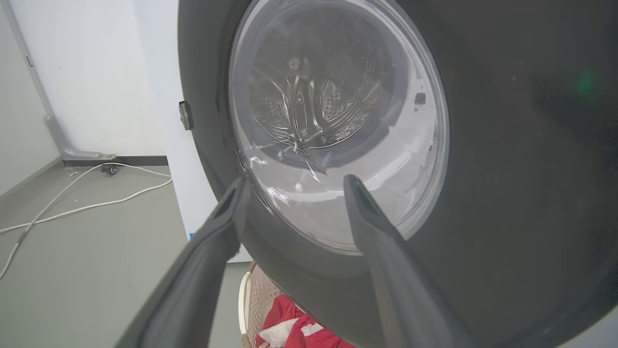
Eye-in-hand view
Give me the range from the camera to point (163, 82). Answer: about 38.8 cm
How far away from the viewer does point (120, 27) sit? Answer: about 80.0 cm
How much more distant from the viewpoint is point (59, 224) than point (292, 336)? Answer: about 32.3 cm
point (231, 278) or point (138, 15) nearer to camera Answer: point (138, 15)
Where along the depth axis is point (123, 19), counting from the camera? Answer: about 78.6 cm
